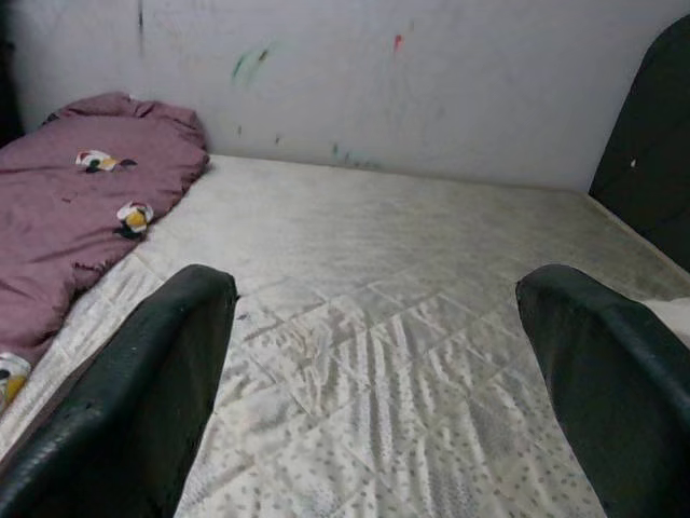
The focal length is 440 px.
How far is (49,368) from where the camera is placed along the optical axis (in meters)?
0.584

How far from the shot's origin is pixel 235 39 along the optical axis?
4.012 ft

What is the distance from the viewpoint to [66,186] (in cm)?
98.1

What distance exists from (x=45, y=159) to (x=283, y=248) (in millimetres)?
639

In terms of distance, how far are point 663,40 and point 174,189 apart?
1.299 metres

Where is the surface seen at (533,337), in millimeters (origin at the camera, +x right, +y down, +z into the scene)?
(42, 19, 100)

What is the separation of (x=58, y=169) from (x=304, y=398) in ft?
2.830

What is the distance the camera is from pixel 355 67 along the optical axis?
4.107 ft

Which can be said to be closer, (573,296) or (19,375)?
(573,296)

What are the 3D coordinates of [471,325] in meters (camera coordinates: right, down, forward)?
(0.214, 0.122, 0.756)

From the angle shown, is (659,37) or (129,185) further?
(659,37)

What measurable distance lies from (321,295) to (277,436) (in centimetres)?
29.6

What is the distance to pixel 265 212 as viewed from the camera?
104.4cm

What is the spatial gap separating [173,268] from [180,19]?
0.782 metres

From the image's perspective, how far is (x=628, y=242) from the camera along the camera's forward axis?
3.685ft

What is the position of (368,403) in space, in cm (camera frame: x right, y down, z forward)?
(2.9, 19.8, 58.5)

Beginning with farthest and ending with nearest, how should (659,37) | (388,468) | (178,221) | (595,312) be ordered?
(659,37)
(178,221)
(388,468)
(595,312)

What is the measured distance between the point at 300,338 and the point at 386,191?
0.661m

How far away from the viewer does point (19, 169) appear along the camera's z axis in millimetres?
1014

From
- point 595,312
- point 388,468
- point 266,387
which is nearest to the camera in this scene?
point 595,312

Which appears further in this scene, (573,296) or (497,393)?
(497,393)

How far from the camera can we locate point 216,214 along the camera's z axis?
1.006m

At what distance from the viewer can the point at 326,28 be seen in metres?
1.208
